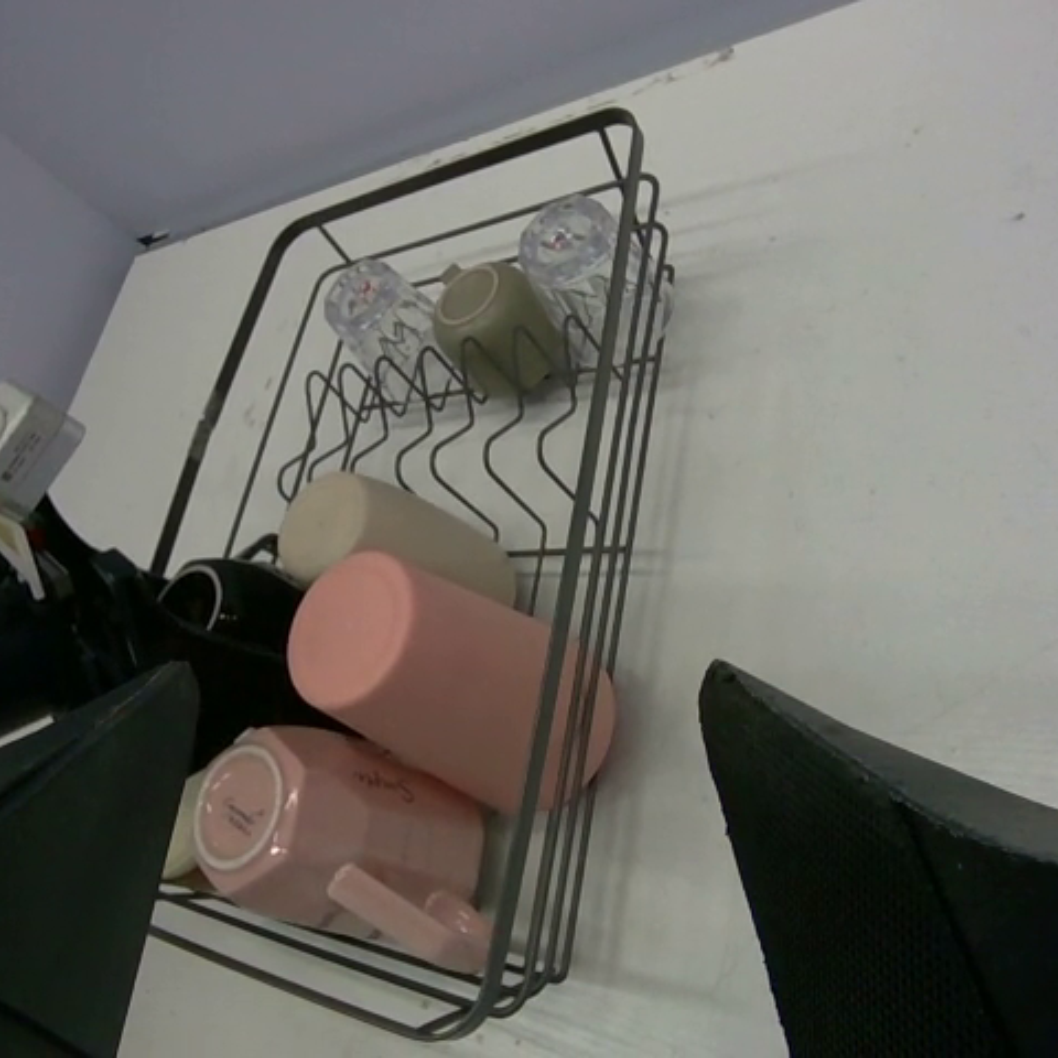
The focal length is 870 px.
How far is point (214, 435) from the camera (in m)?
0.702
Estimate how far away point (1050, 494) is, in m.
0.342
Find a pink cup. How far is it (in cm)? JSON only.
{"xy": [426, 666], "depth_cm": 30.1}
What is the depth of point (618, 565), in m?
0.442
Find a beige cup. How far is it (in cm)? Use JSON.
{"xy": [342, 516], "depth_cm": 37.6}
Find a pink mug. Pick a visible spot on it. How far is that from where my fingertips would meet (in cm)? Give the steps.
Where the fingertips would meet: pixel (443, 647), depth: about 14.9 cm
Pink mug: pixel (318, 832), depth: about 32.2 cm
Ahead = object depth - fingertip depth = 32.2 - 14.9 = 17.3 cm
Right of the fingertips: about -4.8 cm
Down from the fingertips: about 9.0 cm
Distance = sqrt(ahead^2 + right^2 + down^2) = sqrt(17.3^2 + (-4.8)^2 + 9.0^2) = 20.1 cm
